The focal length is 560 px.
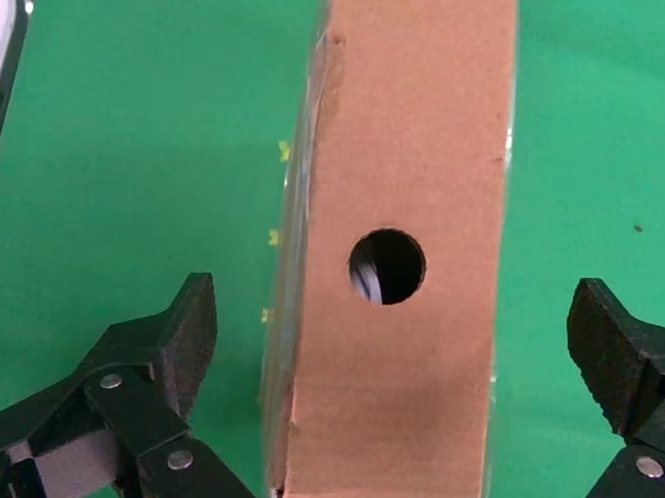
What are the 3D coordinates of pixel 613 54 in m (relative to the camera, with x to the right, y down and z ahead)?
(0.203, -0.141, 0.394)

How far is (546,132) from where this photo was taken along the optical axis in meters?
0.384

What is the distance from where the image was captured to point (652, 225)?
1.266ft

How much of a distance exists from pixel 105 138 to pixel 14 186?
2.45 inches

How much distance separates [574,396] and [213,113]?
30.8cm

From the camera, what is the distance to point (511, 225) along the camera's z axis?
1.240 feet

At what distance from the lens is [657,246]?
0.385m

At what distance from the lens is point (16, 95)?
0.358 meters

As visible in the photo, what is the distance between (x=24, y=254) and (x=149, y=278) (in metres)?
0.076

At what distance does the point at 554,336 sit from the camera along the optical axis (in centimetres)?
37.8

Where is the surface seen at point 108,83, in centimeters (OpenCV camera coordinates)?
(-14.2, -10.5, 36.3)

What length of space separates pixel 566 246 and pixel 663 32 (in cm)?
17.7

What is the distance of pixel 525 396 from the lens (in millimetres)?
375

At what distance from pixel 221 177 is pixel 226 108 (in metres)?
0.045

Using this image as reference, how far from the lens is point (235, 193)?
0.362 meters

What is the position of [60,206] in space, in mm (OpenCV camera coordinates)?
(-168, -26, 356)

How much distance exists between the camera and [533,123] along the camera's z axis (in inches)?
15.09

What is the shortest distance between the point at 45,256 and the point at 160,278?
71 millimetres
